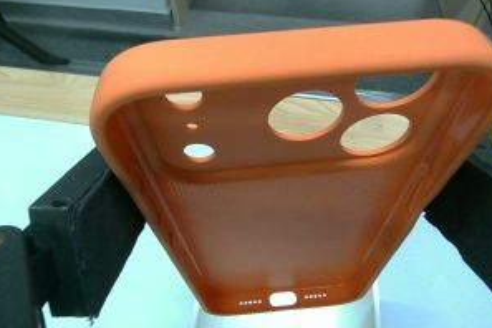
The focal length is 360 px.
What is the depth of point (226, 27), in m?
1.546
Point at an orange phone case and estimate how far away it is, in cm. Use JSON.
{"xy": [280, 207], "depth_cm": 9.6}
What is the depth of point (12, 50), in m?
1.511
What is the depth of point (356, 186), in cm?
9.0
